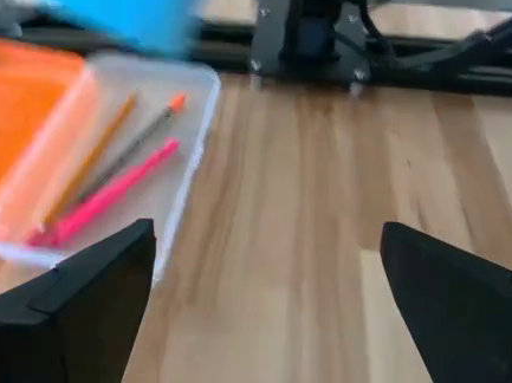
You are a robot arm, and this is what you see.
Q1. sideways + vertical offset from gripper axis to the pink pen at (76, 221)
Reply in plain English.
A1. Move 14.1 centimeters left and 8.2 centimeters down.

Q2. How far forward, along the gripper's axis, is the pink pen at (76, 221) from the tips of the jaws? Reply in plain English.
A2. Around 17.1 centimeters to go.

